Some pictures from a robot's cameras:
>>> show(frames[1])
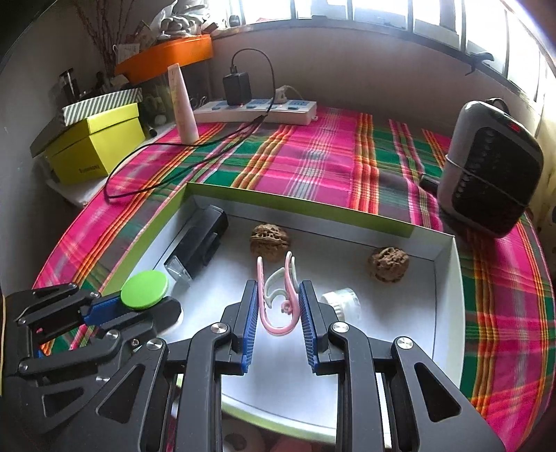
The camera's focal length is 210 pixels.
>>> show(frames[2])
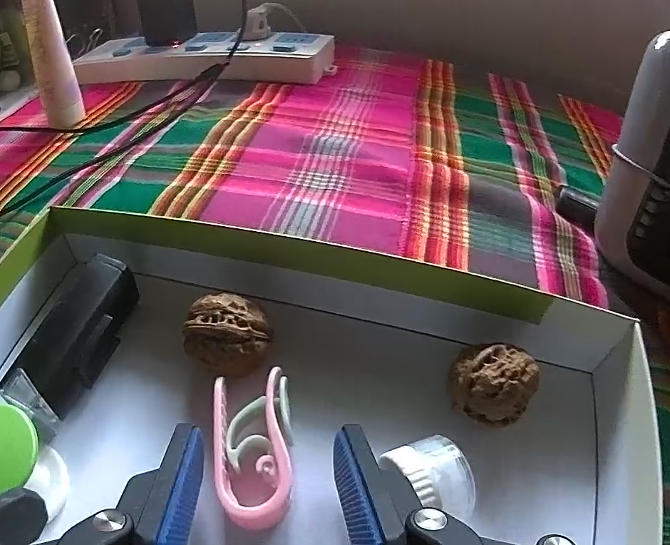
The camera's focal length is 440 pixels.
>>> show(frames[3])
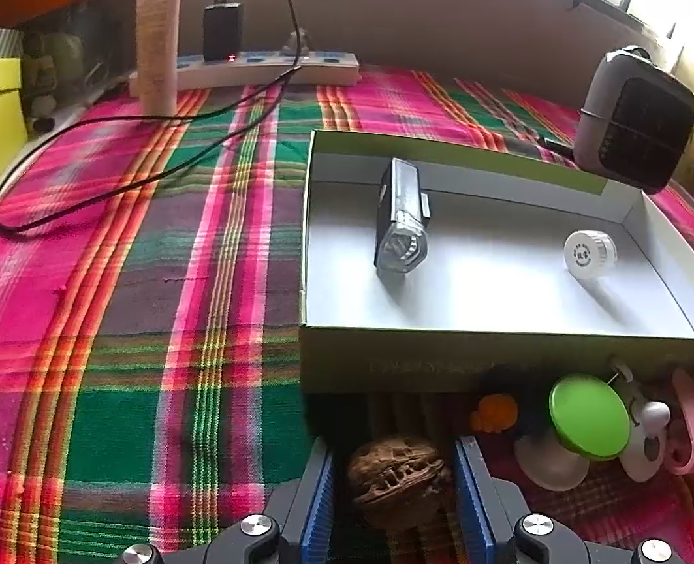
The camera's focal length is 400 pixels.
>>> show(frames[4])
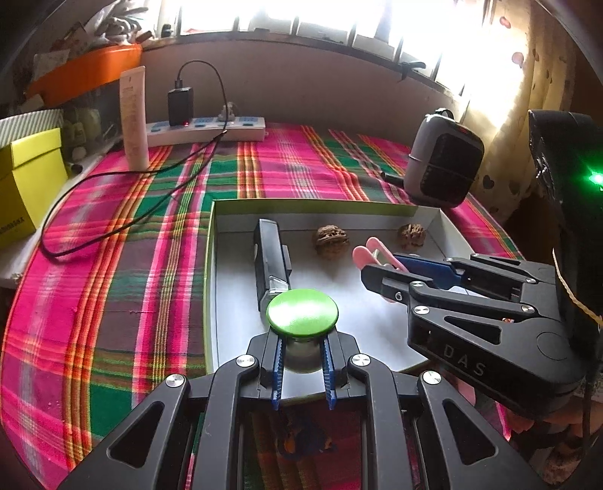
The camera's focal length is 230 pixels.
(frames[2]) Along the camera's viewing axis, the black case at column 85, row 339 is 0.13m out.
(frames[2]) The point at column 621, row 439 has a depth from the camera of 0.12m.
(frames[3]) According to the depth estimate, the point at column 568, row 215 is 0.25m from the camera.
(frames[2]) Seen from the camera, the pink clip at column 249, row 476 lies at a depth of 0.11m.
